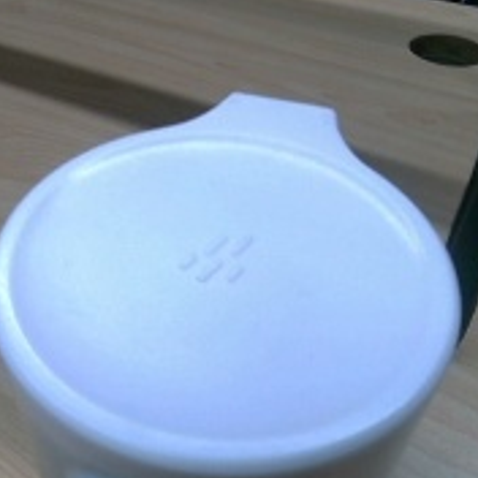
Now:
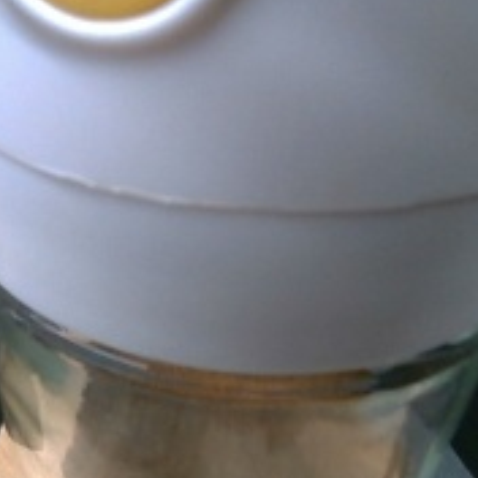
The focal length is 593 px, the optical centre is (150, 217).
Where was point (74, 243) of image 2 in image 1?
out of view
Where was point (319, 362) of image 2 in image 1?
out of view
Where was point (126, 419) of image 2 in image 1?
out of view
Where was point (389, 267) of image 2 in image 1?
out of view
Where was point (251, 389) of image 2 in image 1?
out of view
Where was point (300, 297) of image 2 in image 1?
out of view
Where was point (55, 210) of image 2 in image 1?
out of view
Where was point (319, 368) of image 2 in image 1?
out of view
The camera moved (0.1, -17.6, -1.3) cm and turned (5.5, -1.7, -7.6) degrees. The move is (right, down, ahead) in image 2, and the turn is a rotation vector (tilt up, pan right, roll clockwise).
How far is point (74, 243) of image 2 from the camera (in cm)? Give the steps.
In image 1: out of view, so can't triangulate
Estimated depth ≈ 5.2 cm
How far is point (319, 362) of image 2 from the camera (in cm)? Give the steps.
In image 1: out of view, so can't triangulate
Estimated depth ≈ 5.5 cm
